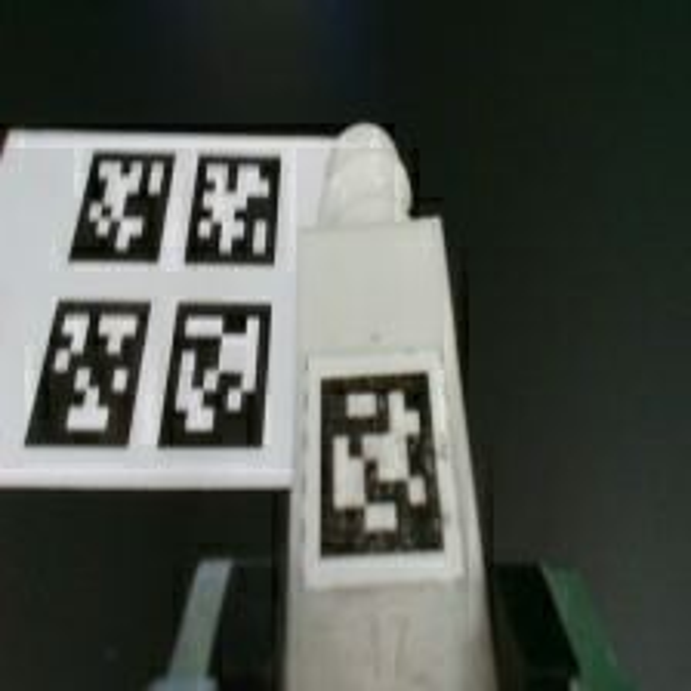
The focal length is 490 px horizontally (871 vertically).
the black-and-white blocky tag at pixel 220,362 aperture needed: 1.8 inches.
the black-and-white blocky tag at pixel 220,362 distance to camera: 9.5 inches.
